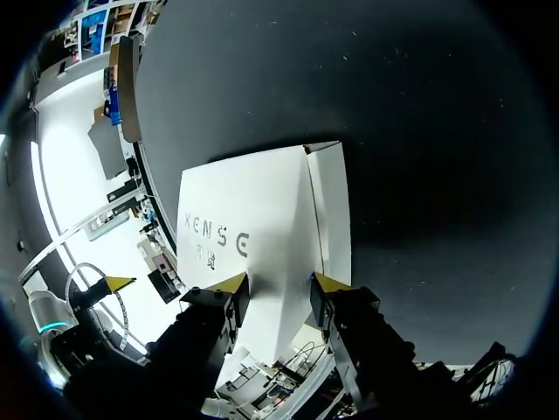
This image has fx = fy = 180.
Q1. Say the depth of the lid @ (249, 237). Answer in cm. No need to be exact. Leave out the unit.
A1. 12

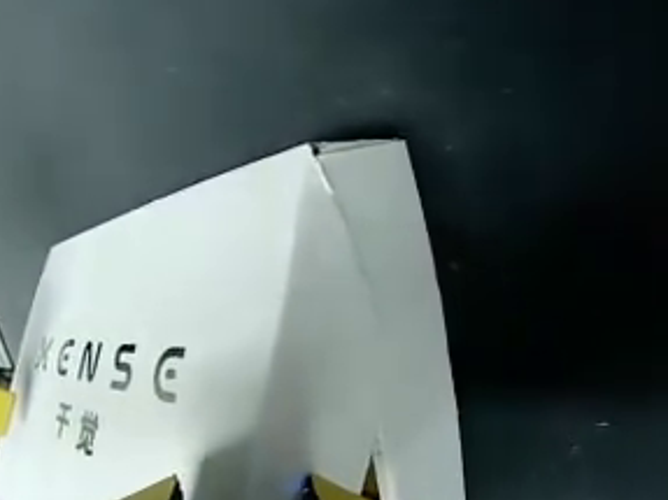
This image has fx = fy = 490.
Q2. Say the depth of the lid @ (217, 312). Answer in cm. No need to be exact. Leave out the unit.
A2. 12

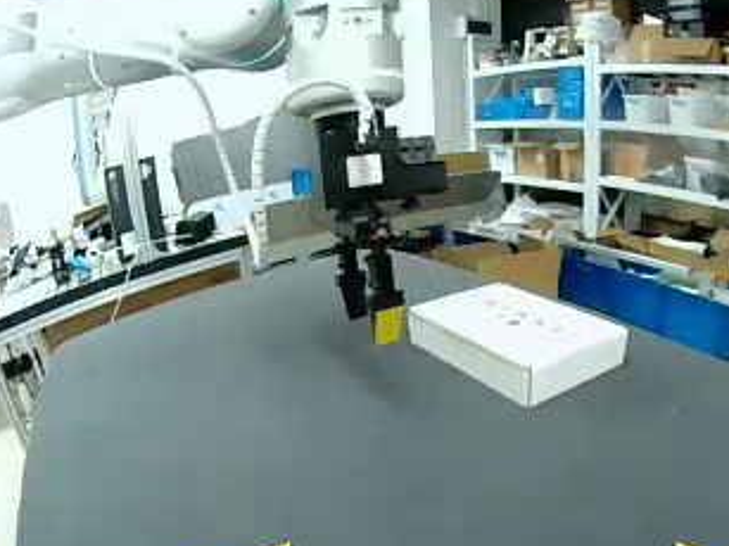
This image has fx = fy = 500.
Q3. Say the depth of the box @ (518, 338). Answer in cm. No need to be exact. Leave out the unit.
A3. 46

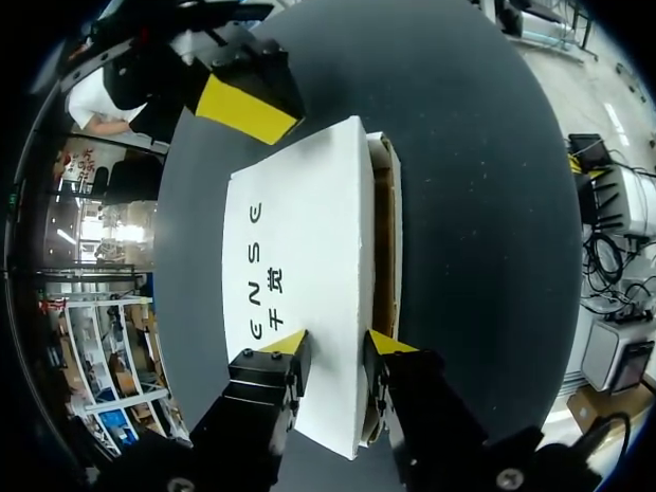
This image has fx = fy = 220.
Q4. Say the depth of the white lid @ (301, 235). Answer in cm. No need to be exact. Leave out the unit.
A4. 13

